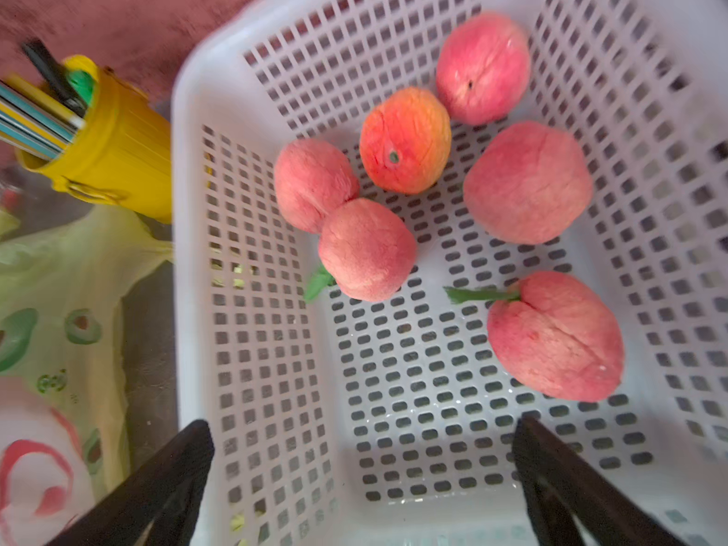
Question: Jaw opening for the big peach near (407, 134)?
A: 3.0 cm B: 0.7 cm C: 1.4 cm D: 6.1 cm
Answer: D

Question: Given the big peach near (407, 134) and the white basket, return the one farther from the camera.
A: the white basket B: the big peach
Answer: A

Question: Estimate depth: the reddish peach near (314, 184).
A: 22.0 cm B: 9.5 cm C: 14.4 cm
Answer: A

